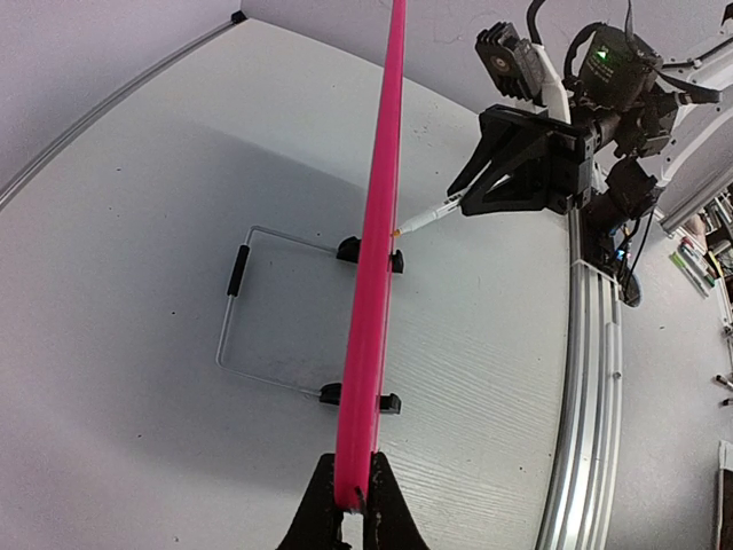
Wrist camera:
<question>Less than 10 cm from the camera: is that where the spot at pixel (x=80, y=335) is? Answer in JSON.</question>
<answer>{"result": false}</answer>
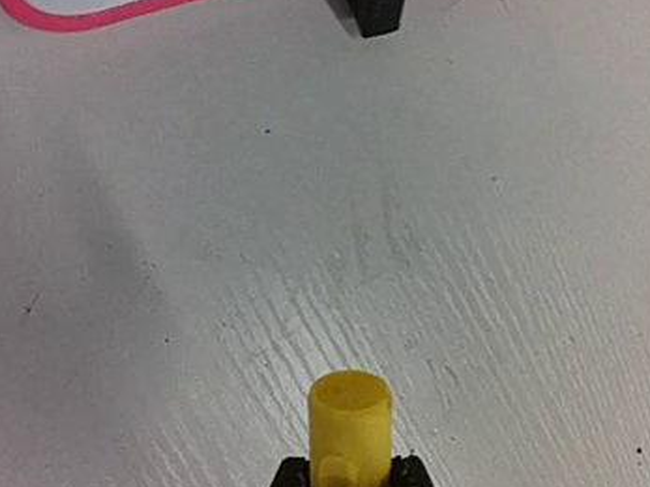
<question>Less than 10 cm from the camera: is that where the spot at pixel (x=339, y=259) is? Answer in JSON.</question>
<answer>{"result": false}</answer>
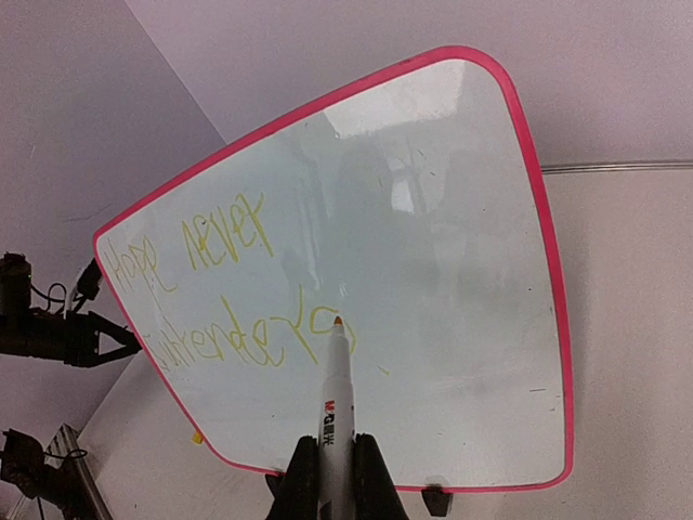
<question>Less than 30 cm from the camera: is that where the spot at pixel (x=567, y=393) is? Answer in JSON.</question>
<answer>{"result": true}</answer>
